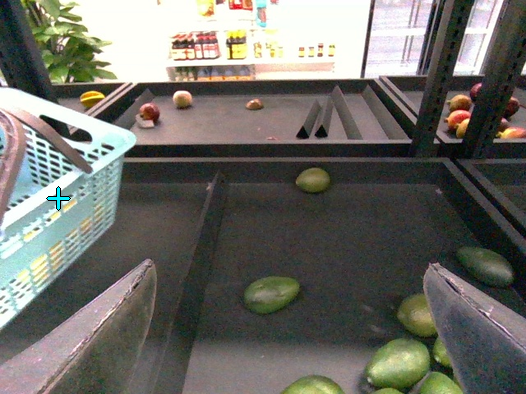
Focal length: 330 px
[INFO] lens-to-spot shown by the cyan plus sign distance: 0.42 m
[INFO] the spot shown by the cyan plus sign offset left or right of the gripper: Left: 0.27 m
